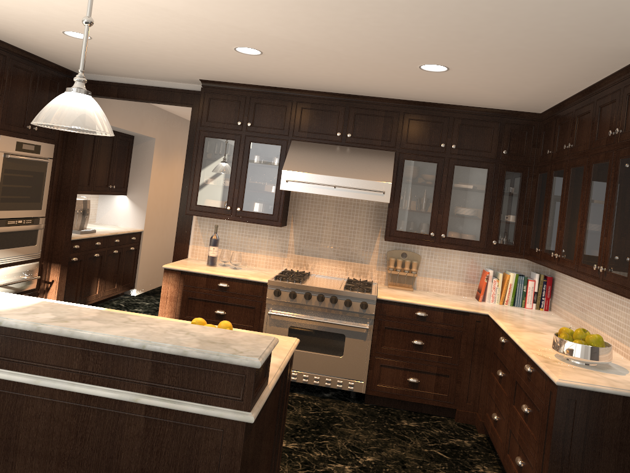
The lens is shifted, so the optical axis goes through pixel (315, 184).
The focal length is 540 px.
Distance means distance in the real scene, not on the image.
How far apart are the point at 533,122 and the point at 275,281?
2579mm

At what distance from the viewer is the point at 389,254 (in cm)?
500

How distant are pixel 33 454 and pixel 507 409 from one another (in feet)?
9.21

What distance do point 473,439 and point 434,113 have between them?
2.62 meters

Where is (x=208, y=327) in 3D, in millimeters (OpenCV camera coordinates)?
(-421, 563, 2142)

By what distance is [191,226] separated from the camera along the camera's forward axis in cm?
529

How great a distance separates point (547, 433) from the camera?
9.07ft

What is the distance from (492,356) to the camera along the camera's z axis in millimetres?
4116

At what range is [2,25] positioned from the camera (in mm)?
3881

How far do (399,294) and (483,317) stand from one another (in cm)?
70

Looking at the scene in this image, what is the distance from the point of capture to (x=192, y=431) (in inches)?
73.5

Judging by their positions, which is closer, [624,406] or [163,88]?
[624,406]

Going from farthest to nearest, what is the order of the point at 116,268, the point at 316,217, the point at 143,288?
the point at 143,288 → the point at 116,268 → the point at 316,217

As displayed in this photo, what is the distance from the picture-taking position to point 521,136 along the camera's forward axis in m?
4.68

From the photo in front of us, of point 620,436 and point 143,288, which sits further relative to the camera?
point 143,288

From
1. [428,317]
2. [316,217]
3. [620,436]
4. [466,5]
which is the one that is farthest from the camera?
[316,217]

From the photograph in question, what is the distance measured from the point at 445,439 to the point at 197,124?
10.9 feet

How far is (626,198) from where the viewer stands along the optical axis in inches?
114

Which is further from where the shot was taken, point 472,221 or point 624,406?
point 472,221

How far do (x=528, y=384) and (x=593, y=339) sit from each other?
1.55 ft

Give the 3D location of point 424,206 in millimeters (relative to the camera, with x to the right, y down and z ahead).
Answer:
(956, 188, 4756)

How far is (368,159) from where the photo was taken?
471 cm

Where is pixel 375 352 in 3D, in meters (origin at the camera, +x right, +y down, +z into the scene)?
(0.50, 1.37, 4.46)
